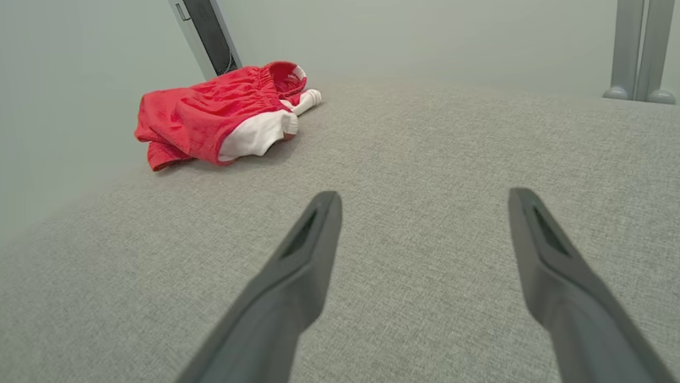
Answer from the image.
**Seen from the camera, which is farther off, the point at <212, 27> or the point at <145, 352>?**
the point at <212, 27>

**Say the depth of the point at <278, 5>.**
98 centimeters

**Tell which is farther away: the point at <476, 156> or the point at <117, 52>.**
the point at <117, 52>

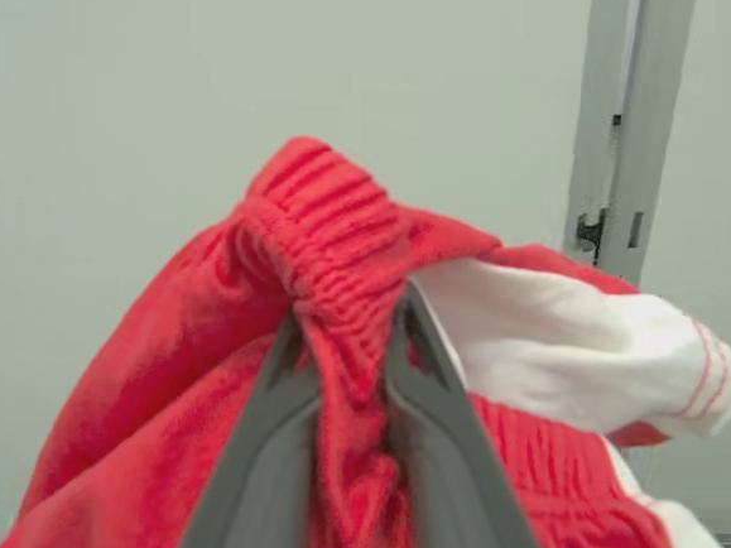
**Seen from the camera, which is farther off, the point at <181, 144> or the point at <710, 293>?**
the point at <710, 293>

**Say the depth of the point at <595, 192>.**
53 centimeters

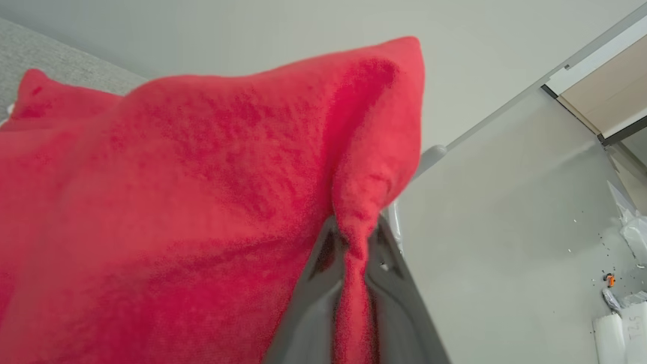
**Seen from the camera, which is farther off, the point at <541, 192> or the point at <644, 120>?**
the point at <644, 120>

**Say the depth of the point at <606, 125>.**
345 centimeters

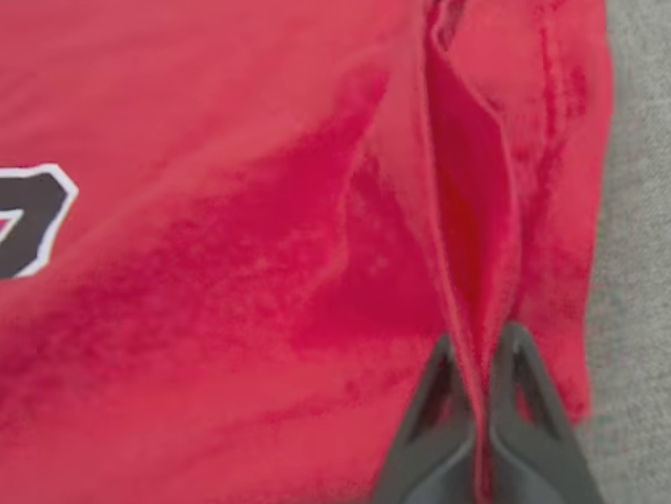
**Seen from the camera, which is farther off, the point at <285, 318> or the point at <227, 11>?**
the point at <227, 11>

**Say the depth of the garment at <143, 253>.**
15 centimeters

